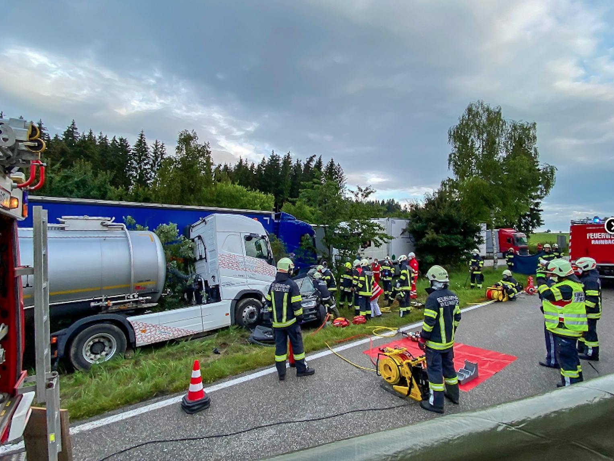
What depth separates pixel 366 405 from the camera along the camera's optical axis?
4195 millimetres

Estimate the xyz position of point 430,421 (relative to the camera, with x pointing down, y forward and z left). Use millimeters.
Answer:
(663, 1176, -430)

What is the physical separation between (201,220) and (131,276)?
2.79 metres

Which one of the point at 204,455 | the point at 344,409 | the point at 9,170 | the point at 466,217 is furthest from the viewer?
the point at 466,217

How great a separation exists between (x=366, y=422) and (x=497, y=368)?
283 cm

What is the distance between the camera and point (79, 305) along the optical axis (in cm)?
647

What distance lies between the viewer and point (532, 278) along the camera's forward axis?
46.3 feet

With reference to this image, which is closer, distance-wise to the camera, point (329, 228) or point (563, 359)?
point (563, 359)

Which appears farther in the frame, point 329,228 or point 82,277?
point 329,228

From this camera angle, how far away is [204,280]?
28.9ft

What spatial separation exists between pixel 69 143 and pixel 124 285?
40.9 meters

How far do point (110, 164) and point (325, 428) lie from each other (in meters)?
41.7

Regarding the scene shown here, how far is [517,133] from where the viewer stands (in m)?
23.7

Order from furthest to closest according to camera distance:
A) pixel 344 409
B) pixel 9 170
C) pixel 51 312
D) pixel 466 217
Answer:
pixel 466 217 > pixel 51 312 > pixel 344 409 > pixel 9 170

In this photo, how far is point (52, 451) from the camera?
7.74ft

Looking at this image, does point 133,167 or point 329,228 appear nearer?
point 329,228

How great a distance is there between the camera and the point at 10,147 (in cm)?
211

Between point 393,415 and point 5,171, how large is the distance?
4298 mm

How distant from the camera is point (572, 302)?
435 centimetres

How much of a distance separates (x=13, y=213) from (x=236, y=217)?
21.3 feet

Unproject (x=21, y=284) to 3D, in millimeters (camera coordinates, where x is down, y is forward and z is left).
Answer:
(442, 2793, 2312)

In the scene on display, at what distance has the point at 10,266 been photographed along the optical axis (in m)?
2.69

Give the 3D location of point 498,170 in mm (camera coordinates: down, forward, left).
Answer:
(-3288, 18351, -10448)
